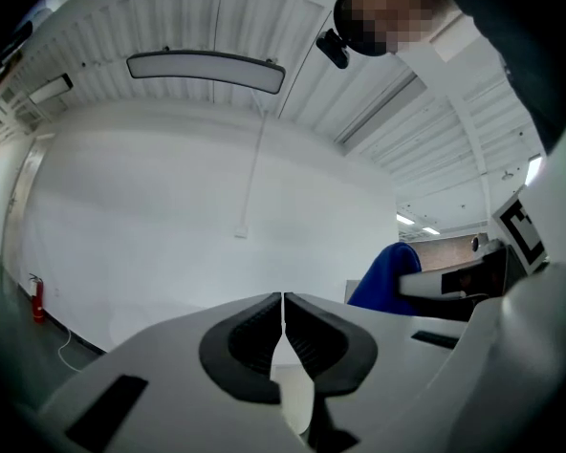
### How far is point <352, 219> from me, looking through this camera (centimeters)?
143.1

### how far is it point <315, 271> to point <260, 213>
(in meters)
0.668

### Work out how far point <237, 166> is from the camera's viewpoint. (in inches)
43.9

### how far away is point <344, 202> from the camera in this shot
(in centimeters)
143.2

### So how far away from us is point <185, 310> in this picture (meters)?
0.822

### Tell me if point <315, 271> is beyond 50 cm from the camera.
Yes.

